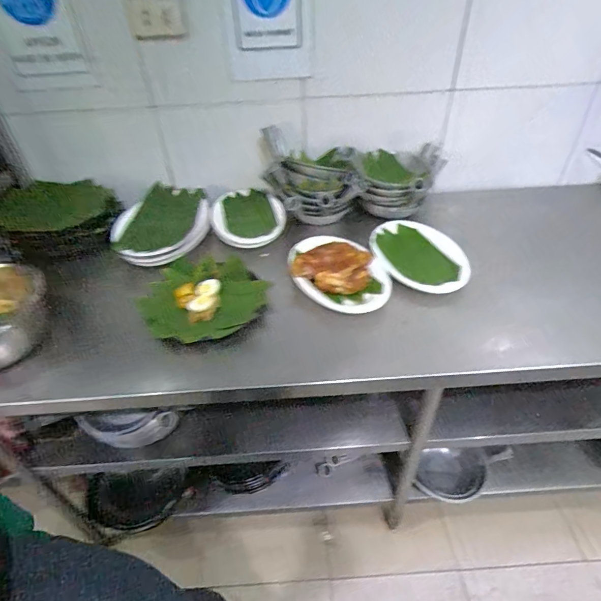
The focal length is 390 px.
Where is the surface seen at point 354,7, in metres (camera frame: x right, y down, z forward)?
(0.136, -0.733, 0.968)

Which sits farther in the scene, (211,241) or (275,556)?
(275,556)

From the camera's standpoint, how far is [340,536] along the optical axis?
1.312 metres

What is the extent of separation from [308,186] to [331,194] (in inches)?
2.69

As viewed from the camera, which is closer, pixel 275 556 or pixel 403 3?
pixel 403 3

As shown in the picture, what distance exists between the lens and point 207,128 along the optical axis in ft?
4.018

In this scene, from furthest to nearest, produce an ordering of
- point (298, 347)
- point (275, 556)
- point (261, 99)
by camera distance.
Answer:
point (275, 556) → point (261, 99) → point (298, 347)

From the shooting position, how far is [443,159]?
1208 mm

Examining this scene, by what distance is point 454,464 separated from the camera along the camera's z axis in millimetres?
1242

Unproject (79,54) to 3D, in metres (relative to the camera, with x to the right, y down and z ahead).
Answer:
(-0.642, -0.713, 1.121)

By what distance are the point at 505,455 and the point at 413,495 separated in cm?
31.6

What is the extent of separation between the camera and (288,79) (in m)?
1.083

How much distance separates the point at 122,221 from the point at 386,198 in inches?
30.27

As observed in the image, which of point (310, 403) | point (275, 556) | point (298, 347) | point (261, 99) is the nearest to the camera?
point (298, 347)

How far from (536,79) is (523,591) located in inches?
61.35

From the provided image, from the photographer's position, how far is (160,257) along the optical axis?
97.5 centimetres

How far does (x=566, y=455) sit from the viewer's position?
3.924ft

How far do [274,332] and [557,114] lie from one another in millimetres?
1128

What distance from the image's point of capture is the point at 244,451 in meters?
0.981

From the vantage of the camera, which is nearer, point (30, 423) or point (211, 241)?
point (30, 423)

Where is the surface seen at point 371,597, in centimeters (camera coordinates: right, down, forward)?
(21.8, 91.4, 118.9)

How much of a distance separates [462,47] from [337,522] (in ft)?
4.954

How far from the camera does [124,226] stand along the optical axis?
1.136m
